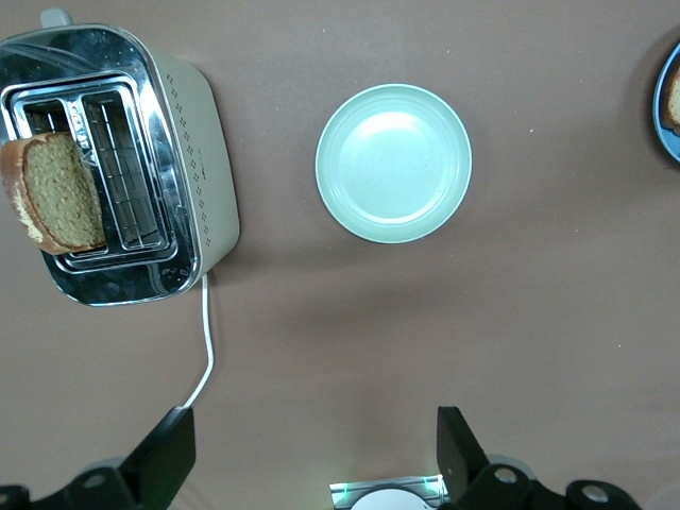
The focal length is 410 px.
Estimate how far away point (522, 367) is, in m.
0.624
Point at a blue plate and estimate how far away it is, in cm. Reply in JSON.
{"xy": [664, 133], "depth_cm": 52.4}
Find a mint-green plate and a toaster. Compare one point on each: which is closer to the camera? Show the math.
Mint-green plate: pixel (393, 153), depth ≈ 53.7 cm
Toaster: pixel (138, 111), depth ≈ 35.5 cm
Comparison: 35.5 < 53.7
Answer: toaster
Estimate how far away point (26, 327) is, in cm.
60.6
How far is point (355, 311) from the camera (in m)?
0.600
